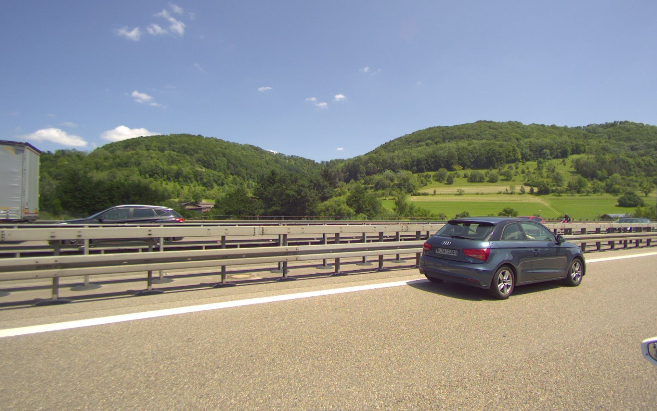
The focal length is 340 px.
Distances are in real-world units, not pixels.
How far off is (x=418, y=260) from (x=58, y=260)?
5875mm

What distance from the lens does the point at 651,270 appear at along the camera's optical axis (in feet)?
29.3

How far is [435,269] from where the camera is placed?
19.3 ft

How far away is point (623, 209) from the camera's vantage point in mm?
70942

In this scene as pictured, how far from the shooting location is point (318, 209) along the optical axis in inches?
2859

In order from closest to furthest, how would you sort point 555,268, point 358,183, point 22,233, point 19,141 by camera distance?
point 22,233
point 555,268
point 19,141
point 358,183

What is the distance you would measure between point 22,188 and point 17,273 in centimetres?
1207

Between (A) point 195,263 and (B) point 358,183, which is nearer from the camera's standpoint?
(A) point 195,263

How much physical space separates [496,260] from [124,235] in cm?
638

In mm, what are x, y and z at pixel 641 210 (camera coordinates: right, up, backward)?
(64475, -526, -69893)

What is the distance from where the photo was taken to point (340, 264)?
928 cm

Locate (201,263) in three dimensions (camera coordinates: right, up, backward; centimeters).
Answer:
(-239, -98, -620)

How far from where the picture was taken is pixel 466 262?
5586 mm

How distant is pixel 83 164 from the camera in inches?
653

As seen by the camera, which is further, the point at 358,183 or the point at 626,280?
the point at 358,183

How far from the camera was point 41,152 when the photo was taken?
1398 cm

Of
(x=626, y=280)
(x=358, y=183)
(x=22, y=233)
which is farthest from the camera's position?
(x=358, y=183)

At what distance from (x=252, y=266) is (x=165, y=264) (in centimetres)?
340

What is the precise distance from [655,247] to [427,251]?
51.0 ft

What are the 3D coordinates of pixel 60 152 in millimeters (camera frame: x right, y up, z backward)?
(-11486, 2247, -14277)

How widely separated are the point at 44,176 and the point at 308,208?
212 feet

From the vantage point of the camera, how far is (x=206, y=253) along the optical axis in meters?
6.25

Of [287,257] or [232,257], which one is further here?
[287,257]
